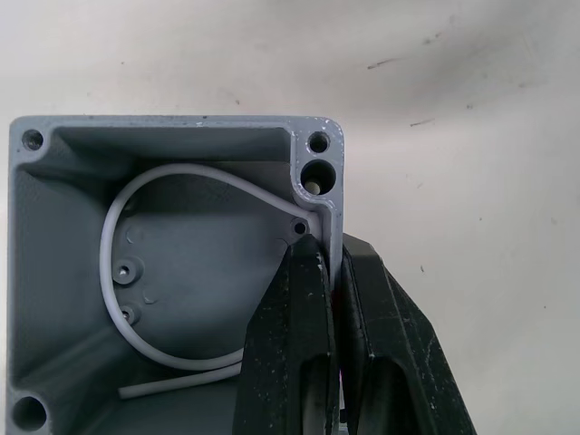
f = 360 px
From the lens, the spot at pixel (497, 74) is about 12 cm away.
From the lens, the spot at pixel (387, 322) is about 6 cm away.
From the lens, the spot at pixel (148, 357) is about 11 cm away.
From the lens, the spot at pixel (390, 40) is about 12 cm away.
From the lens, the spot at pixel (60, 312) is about 9 cm away.
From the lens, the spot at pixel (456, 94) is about 12 cm away.
